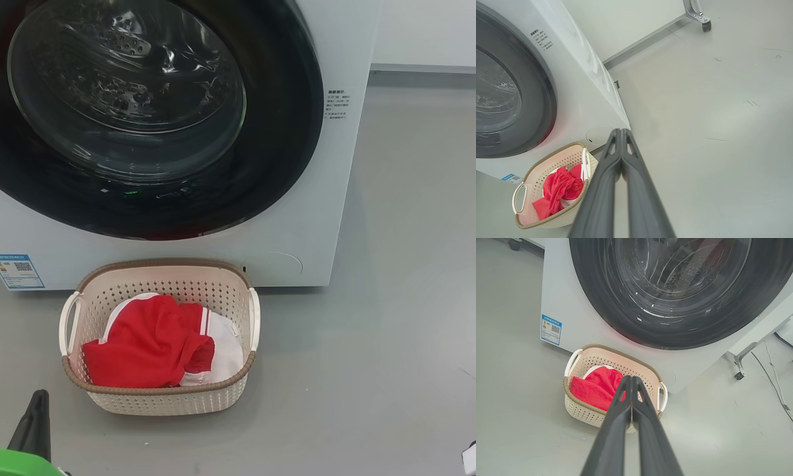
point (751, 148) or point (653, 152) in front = point (751, 148)
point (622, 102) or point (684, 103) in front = point (684, 103)
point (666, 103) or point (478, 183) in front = point (666, 103)
